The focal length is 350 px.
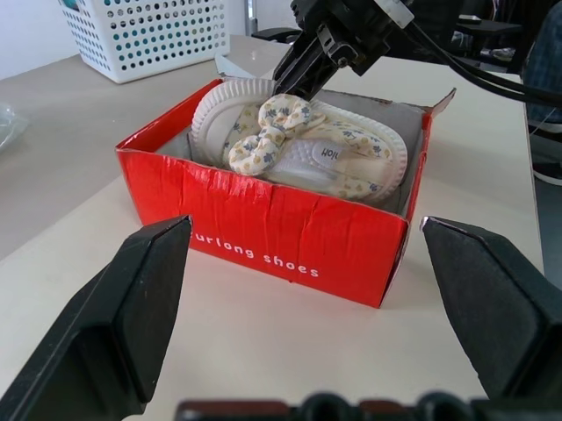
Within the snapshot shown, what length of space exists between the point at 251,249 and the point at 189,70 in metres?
0.438

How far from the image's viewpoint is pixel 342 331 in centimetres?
20.0

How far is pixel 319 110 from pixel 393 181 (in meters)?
0.070

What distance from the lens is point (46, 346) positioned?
2.29 inches

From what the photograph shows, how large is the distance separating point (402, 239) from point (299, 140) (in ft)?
0.309

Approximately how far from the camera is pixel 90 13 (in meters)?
0.459

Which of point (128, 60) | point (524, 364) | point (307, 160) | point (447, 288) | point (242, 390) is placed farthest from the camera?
point (128, 60)

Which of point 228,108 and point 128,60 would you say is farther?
point 128,60

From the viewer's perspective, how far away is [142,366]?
6.8 centimetres

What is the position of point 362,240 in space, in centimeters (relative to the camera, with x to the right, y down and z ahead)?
(4.5, 1.6, 19.2)

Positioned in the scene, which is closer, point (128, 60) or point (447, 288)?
point (447, 288)

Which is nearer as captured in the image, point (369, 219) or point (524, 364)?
point (524, 364)

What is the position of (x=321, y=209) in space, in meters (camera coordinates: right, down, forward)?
(0.023, -0.001, 0.192)

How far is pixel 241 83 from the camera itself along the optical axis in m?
0.254

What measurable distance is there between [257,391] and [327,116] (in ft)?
0.569

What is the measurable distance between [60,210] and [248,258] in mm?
169

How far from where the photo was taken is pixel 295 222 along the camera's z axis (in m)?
0.204

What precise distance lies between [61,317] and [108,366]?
0.48 inches

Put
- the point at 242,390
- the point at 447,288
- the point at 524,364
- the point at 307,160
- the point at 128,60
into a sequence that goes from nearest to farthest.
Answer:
1. the point at 524,364
2. the point at 447,288
3. the point at 242,390
4. the point at 307,160
5. the point at 128,60

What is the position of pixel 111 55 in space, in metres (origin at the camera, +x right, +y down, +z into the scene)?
(-0.241, -0.222, 0.487)

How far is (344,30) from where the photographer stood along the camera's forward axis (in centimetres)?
21.9

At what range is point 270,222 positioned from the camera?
8.29 inches

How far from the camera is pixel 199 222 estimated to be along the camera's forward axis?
234 mm
